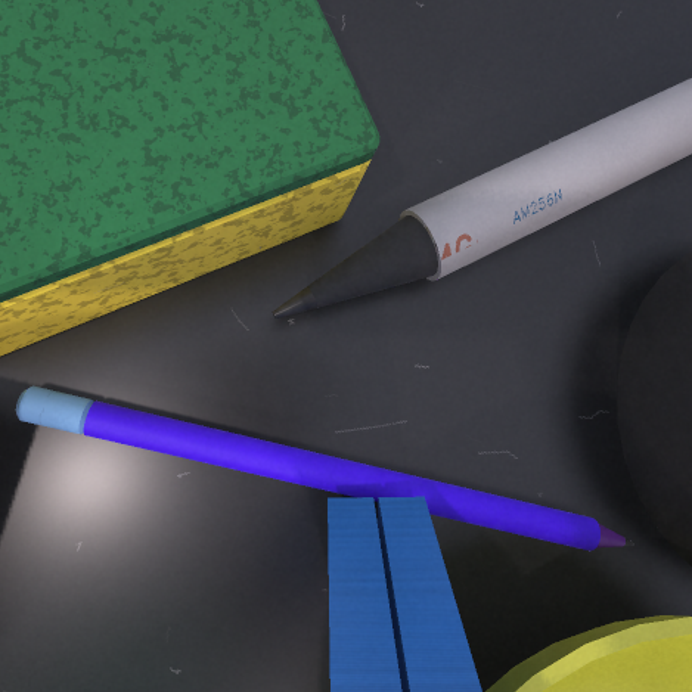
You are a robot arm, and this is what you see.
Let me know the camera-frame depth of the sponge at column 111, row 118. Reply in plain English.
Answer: The sponge at column 111, row 118 has a depth from the camera of 8.2 cm.
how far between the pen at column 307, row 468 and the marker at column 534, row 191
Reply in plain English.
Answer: The straight-line distance between the pen at column 307, row 468 and the marker at column 534, row 191 is 8.1 cm.
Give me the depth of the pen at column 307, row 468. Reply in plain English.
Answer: In this image, the depth of the pen at column 307, row 468 is roughly 11.5 cm.
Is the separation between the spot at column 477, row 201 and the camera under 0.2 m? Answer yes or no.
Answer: Yes
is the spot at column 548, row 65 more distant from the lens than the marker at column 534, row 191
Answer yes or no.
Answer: Yes
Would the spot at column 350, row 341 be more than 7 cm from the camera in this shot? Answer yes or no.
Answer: Yes
